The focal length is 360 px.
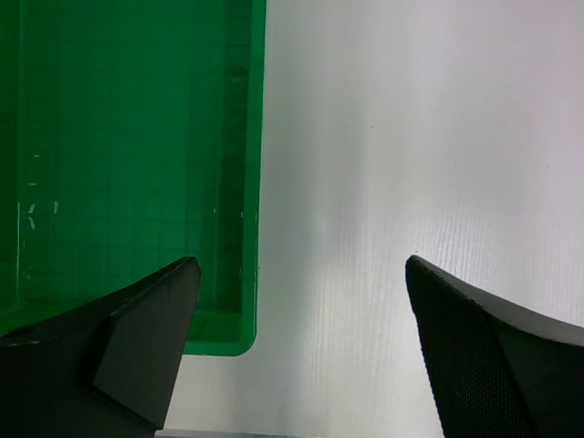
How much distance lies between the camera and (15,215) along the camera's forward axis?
1.083 ft

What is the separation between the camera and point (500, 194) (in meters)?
0.336

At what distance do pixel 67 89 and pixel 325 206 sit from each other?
26.6 cm

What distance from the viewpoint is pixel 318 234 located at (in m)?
0.336

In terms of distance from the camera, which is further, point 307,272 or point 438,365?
point 307,272

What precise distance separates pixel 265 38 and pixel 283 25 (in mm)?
21

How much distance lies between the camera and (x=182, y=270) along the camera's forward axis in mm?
131

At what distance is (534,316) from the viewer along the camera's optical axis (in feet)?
0.277

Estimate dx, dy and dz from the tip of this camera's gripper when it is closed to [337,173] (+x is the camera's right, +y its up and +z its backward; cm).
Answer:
(3.7, 6.2, -18.6)

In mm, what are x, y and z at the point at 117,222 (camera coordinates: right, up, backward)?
(-170, -2, -335)

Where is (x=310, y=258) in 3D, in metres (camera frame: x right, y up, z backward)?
(0.013, -0.037, -0.337)

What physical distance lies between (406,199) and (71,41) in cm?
34.7

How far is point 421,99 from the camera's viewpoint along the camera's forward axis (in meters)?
0.334

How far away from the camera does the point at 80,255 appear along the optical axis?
0.336 meters

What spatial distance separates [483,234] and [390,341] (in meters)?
0.135

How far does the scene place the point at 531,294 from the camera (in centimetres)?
33.9

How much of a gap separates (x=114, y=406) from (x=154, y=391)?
0.023 metres

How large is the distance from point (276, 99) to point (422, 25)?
15.5 cm

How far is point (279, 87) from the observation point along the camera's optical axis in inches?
13.11

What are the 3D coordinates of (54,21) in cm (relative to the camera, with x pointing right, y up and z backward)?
(-22.5, 18.4, -32.8)

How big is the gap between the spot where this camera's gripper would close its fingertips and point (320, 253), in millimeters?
189

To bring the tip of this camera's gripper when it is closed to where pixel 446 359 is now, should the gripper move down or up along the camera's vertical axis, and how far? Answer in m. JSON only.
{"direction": "down", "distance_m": 0.023}

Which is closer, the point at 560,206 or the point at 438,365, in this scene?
the point at 438,365

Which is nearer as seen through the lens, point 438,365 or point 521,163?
point 438,365

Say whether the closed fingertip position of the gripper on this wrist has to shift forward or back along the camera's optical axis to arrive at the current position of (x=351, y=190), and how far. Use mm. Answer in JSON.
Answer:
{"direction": "forward", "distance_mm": 186}
